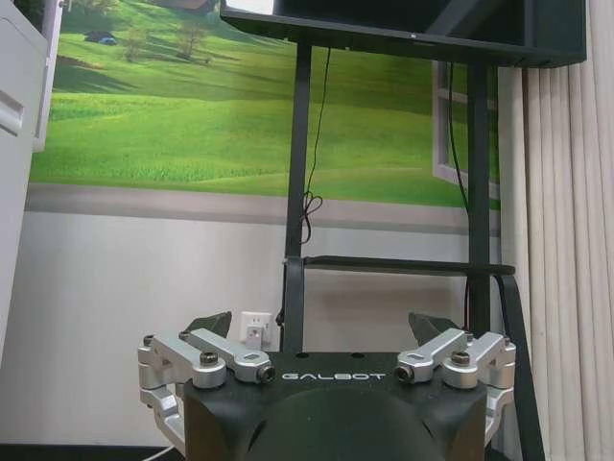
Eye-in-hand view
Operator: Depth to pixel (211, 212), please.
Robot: About 42.8 inches.
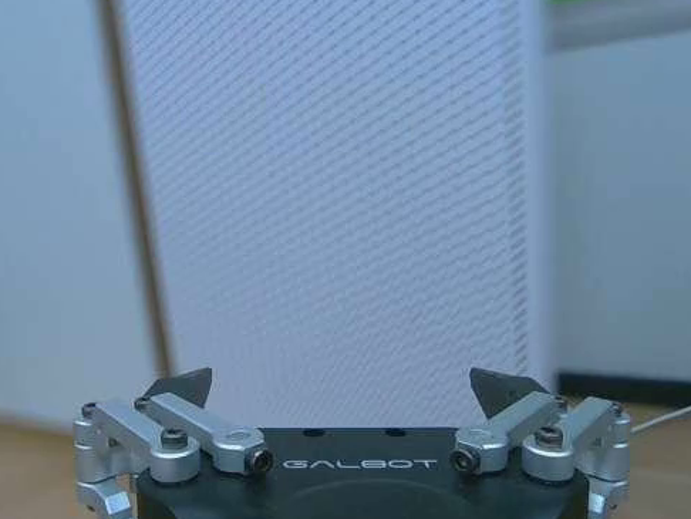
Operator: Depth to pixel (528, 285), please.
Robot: About 23.3 inches.
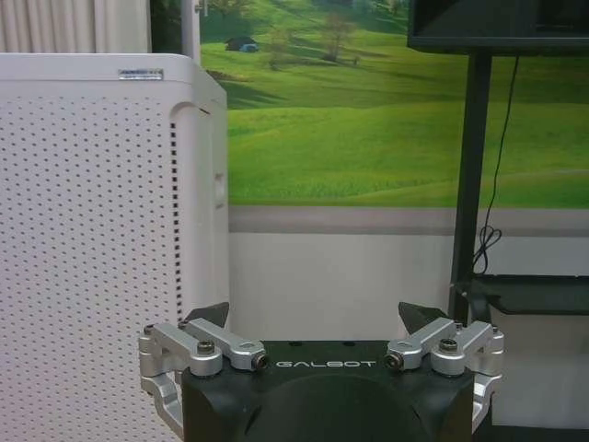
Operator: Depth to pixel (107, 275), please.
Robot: About 23.8 inches.
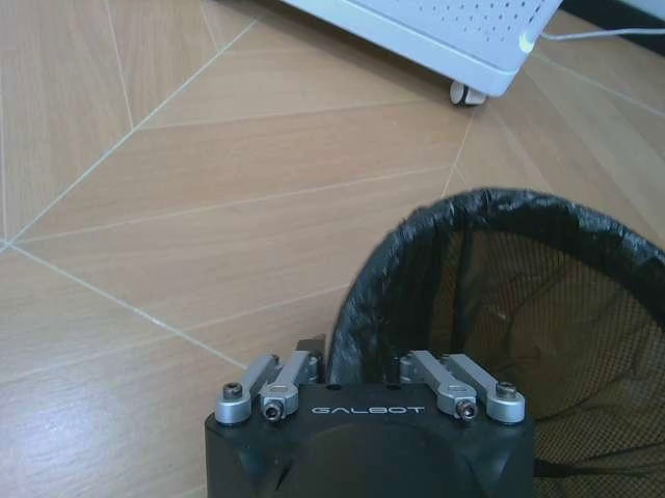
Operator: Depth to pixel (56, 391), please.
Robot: About 14.6 inches.
